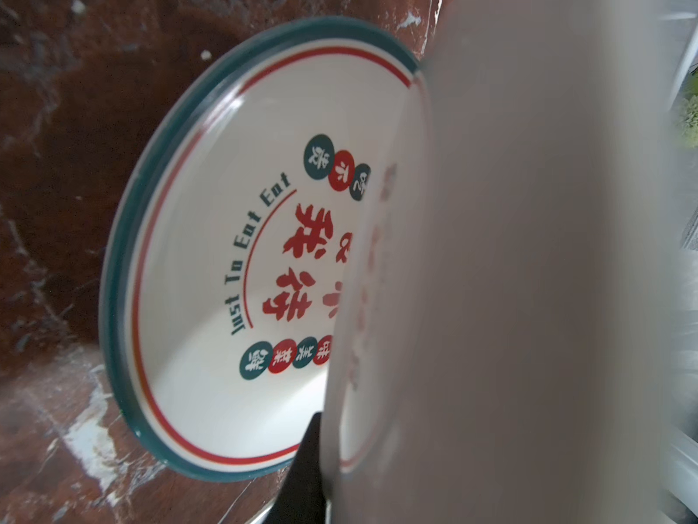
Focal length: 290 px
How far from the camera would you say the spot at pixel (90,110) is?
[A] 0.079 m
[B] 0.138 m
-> A
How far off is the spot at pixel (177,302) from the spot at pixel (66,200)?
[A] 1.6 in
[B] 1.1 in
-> A
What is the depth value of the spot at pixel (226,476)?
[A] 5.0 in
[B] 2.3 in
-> A
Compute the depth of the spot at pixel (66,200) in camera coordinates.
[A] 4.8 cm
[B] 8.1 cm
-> B
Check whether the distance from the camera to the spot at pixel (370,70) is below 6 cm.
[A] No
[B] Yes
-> A
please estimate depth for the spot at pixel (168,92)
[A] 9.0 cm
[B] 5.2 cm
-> A
